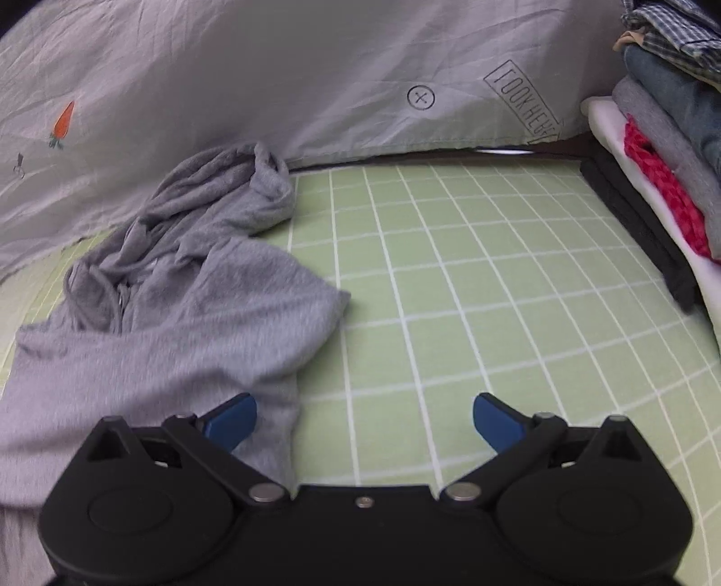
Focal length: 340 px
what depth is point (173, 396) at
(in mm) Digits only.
156
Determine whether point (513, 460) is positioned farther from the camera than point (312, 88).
No.
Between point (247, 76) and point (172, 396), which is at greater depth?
point (247, 76)
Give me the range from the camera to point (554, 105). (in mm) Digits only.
277
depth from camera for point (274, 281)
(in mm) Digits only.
226
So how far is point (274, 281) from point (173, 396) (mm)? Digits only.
105
